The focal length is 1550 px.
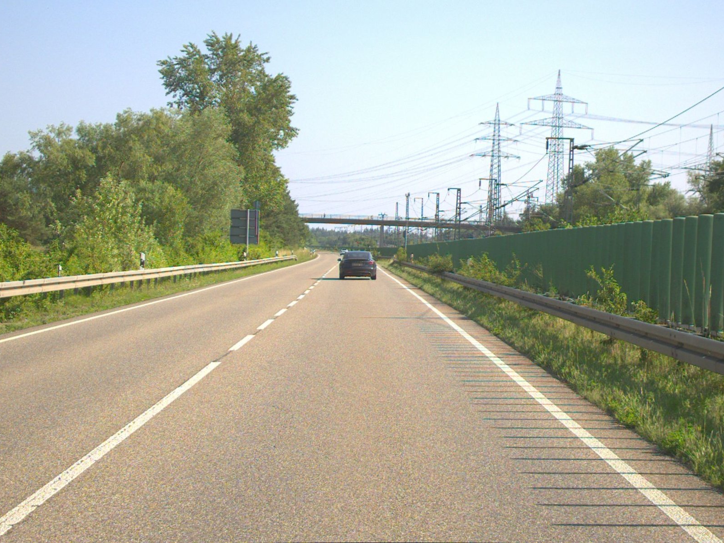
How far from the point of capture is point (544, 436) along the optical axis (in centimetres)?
1255

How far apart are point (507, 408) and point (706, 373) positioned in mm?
2708

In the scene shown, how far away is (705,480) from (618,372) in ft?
22.3

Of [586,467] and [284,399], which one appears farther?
[284,399]

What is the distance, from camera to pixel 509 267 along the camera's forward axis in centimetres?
4164

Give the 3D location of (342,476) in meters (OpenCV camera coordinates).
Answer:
(-0.13, 1.35, 10.27)

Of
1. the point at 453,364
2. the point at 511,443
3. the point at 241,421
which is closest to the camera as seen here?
the point at 511,443

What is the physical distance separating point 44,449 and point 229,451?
1.36 metres

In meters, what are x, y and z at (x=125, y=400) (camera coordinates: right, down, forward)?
(-2.31, 1.25, 15.19)

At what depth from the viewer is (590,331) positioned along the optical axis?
24.8 meters

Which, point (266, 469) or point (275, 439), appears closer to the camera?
point (266, 469)

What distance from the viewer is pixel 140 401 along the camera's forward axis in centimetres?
1503

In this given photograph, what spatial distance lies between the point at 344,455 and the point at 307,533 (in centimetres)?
321

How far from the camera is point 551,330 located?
2592cm

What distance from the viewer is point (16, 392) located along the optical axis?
15818 millimetres

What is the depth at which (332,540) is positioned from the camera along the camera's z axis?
26.5 feet

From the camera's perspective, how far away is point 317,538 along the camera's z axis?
8.08 m

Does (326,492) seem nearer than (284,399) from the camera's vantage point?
Yes

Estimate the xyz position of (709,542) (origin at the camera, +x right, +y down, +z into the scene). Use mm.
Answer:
(1821, 1407, 8098)

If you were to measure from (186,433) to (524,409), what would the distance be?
3720 millimetres

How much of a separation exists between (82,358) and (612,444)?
1036 cm

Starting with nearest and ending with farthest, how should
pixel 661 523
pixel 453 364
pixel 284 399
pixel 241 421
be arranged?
pixel 661 523 < pixel 241 421 < pixel 284 399 < pixel 453 364

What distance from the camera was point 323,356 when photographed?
70.3 ft
